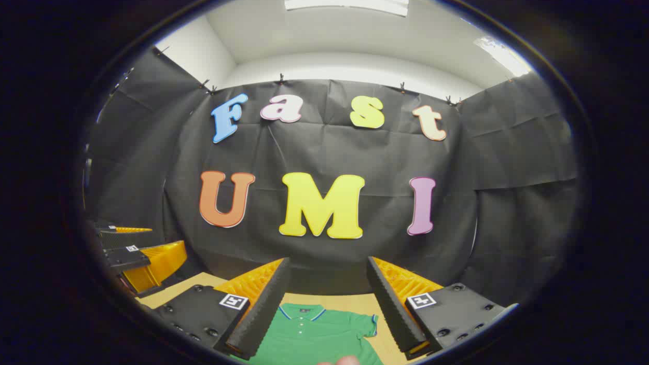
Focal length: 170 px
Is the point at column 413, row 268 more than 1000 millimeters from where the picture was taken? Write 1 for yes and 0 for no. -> 0
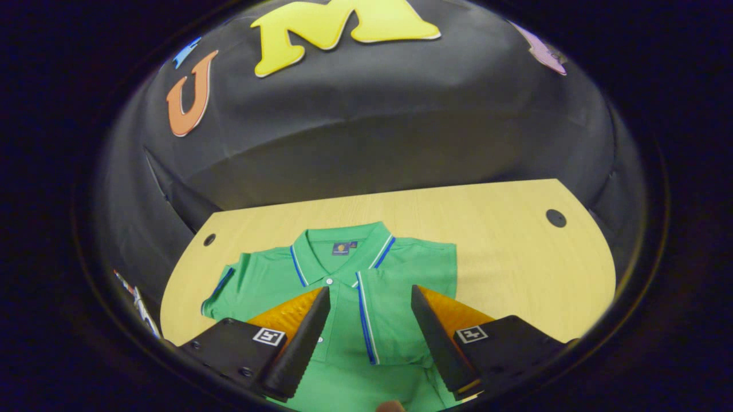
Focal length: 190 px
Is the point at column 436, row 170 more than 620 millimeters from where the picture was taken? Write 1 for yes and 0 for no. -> 0
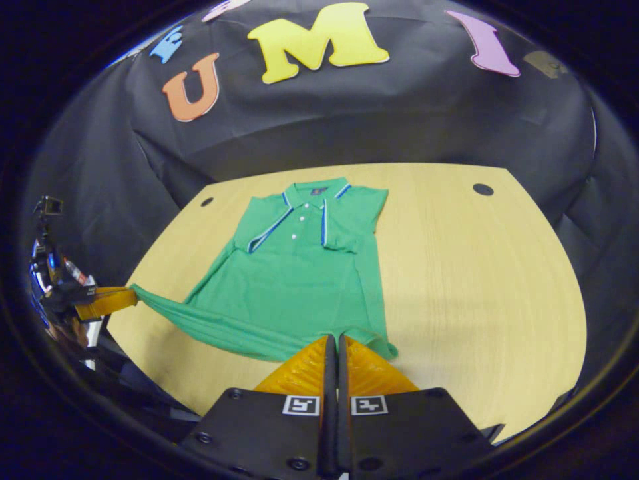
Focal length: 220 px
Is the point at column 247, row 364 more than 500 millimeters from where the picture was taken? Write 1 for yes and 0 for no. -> 0
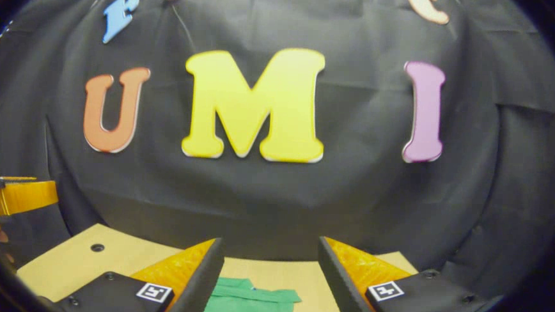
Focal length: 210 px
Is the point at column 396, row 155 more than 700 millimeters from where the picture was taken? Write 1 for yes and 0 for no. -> 0
